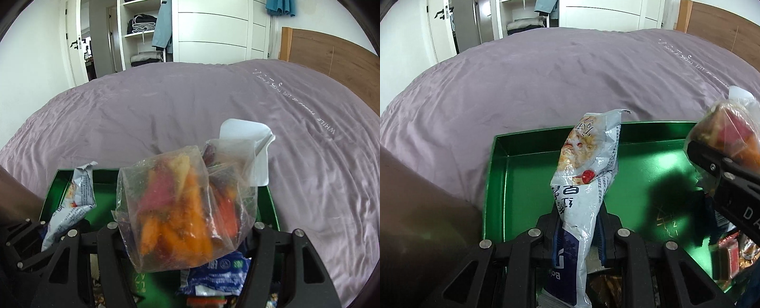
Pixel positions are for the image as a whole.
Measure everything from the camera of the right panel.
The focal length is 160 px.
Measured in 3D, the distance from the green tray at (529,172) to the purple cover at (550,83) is 15cm.
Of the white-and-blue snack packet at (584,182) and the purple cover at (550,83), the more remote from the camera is the purple cover.
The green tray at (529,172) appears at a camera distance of 15cm.
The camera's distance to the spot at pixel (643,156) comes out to 16cm.
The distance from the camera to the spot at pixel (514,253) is 6cm.
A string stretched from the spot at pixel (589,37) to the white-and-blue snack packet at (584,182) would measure 61cm.
